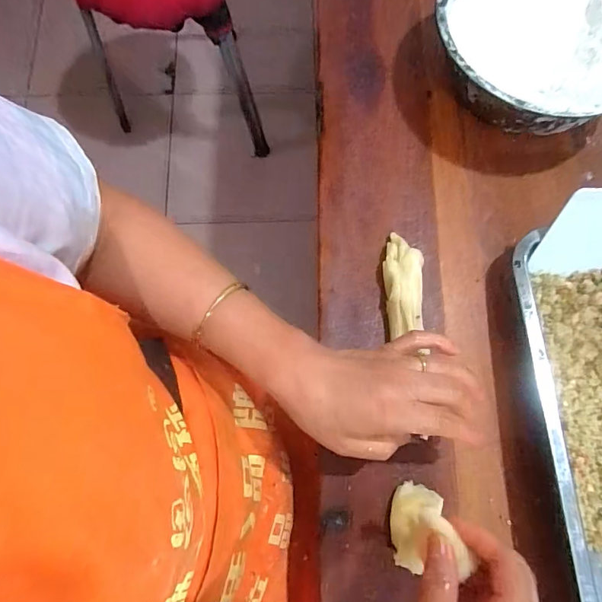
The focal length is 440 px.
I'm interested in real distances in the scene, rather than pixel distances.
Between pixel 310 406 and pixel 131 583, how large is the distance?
6.11 inches

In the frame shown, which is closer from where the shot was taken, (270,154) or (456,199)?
(456,199)

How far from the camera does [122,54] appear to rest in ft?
4.362

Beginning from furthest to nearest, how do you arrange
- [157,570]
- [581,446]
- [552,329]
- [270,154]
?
1. [270,154]
2. [552,329]
3. [581,446]
4. [157,570]

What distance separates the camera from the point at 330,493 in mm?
383

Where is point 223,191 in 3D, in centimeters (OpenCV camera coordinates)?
(-21.5, -30.9, 127.9)

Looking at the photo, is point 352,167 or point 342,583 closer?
point 342,583

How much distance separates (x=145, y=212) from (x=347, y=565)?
0.330m

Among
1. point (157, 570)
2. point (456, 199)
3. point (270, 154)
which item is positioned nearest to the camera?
point (157, 570)

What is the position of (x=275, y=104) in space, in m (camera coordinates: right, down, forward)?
(-0.073, -0.608, 1.398)

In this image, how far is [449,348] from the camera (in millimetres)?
351

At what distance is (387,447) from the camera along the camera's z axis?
33.2 centimetres

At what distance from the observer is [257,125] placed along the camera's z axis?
125.9cm

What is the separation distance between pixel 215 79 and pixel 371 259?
1070 millimetres

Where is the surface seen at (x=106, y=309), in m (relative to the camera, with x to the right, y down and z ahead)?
(-0.097, 0.004, 0.230)

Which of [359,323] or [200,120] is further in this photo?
[200,120]

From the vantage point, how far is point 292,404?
328 millimetres

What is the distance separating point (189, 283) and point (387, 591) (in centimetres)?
29.7

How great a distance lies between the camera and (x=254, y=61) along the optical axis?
54.01 inches

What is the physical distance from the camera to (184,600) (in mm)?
293

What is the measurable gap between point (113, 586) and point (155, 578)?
0.042 m

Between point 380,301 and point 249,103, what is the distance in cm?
102.6

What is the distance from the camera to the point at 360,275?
0.433 metres
